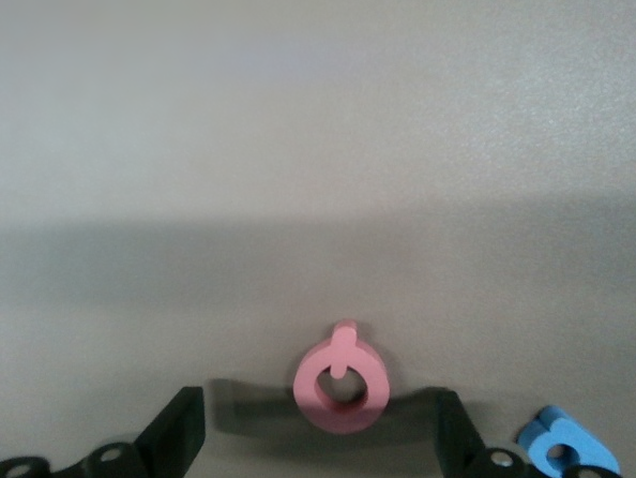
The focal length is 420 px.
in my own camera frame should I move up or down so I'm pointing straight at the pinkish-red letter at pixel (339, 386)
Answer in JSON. {"estimate": "up"}
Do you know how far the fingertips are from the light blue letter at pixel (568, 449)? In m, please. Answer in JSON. {"estimate_m": 0.090}
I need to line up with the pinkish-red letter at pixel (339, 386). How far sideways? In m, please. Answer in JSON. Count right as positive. {"right_m": 0.008}
